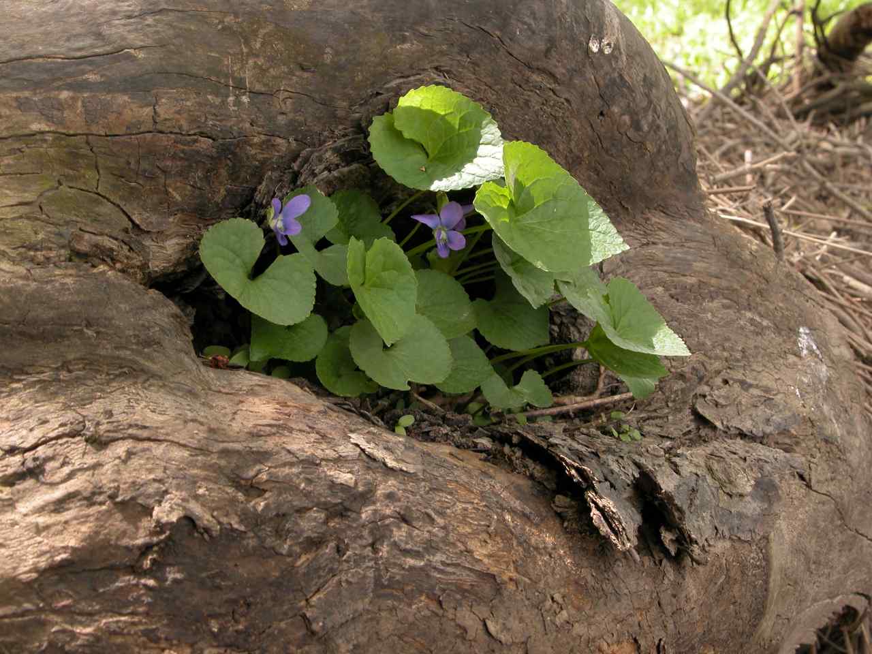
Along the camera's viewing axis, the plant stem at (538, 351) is 0.518m out.
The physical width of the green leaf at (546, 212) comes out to 0.049m.
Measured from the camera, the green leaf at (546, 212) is 0.474m away.
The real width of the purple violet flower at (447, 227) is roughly 0.017m.
